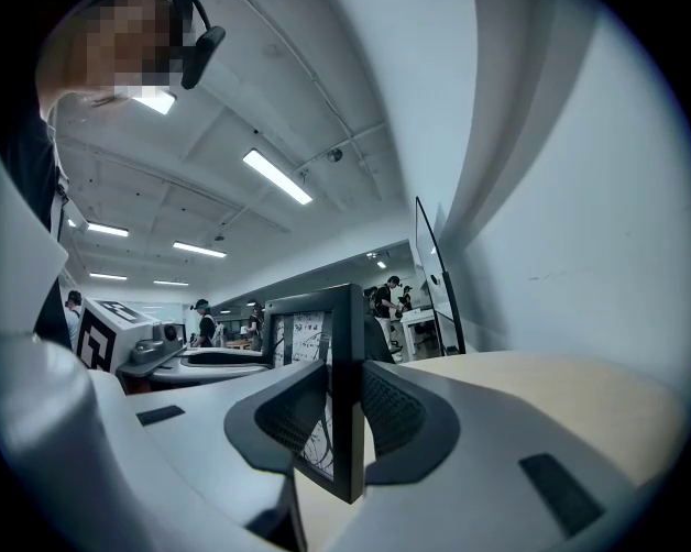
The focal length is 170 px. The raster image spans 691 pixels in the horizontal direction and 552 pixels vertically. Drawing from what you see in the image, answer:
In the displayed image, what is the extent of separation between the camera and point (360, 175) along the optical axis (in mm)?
2809

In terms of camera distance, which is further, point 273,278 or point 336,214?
point 273,278

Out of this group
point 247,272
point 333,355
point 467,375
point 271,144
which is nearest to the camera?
point 333,355

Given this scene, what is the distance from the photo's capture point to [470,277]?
1272 millimetres

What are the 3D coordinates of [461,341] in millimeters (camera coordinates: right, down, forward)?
(717, 401, 860)

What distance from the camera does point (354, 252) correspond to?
3.716 metres

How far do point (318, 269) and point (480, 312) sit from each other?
3.509m

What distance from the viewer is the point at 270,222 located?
12.634 ft

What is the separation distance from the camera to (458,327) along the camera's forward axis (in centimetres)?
88.0

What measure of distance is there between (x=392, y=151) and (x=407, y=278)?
3501mm

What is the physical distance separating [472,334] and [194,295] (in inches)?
319.69

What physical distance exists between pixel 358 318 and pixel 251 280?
221.52 inches

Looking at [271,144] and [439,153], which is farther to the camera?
[271,144]

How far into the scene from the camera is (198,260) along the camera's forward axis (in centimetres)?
481.7

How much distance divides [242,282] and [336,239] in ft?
11.676

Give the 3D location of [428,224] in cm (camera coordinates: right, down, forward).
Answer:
(58.4, -36.1, 106.9)

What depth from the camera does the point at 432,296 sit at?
1915mm

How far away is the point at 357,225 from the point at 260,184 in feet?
7.259

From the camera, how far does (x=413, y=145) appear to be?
1.075 m

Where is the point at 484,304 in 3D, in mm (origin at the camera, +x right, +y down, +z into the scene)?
(1090, 216, 1066)

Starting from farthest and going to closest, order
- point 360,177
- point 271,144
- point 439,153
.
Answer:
point 360,177 > point 271,144 > point 439,153

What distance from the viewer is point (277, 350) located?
0.125 meters
